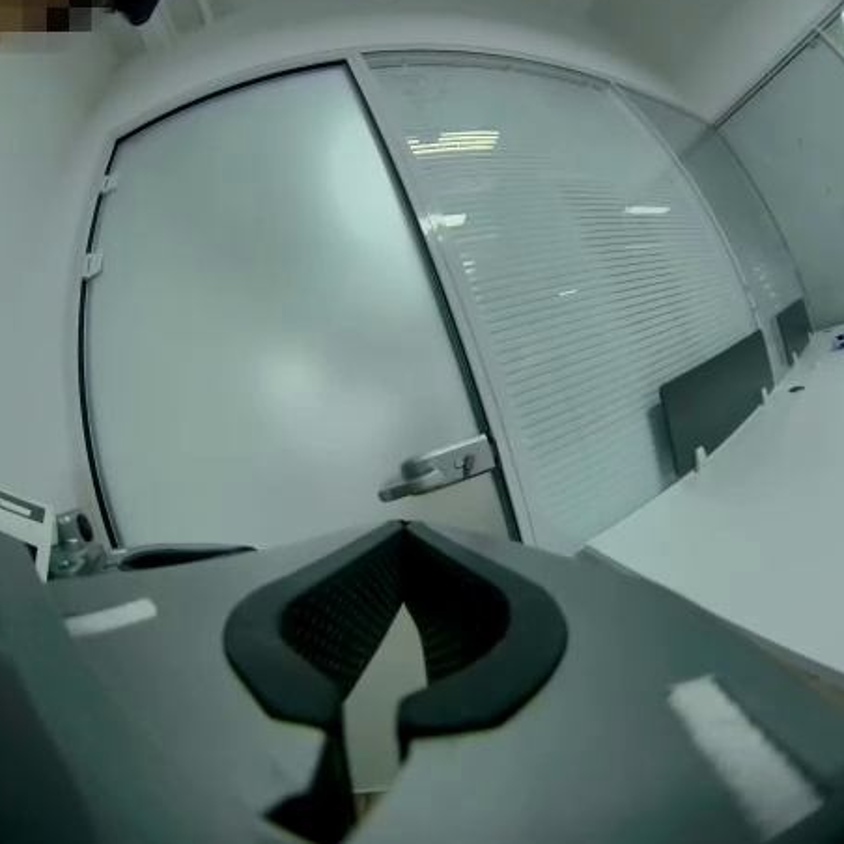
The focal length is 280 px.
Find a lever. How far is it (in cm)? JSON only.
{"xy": [441, 467], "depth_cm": 50.1}
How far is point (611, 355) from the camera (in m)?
0.567
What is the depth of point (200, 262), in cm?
52.6
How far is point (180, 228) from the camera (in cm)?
53.1
